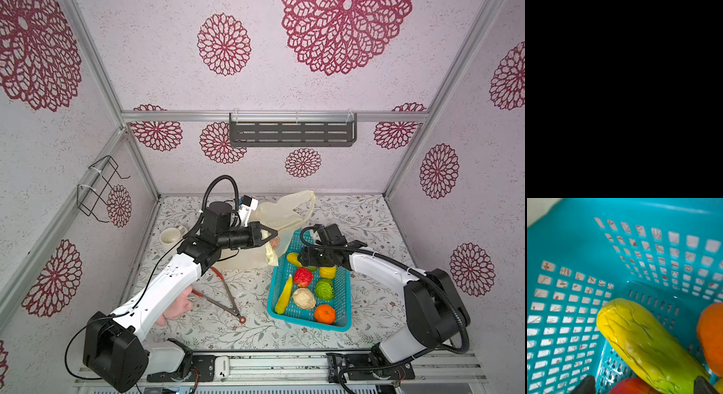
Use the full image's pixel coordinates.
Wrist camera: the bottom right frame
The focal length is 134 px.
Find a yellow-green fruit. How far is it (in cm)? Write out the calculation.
Position in the image: (647, 348)
Edges: (630, 368), (668, 331)
Apparent size = sqrt((668 - 630)^2 + (368 - 331)^2) = 53 px
Physical size: about 4.8 cm
Distance = focal length * physical size / apparent size = 134 * 4.8 / 53 = 12.1 cm
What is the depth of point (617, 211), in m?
0.074
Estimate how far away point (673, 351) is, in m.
0.121
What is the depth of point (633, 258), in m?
0.120
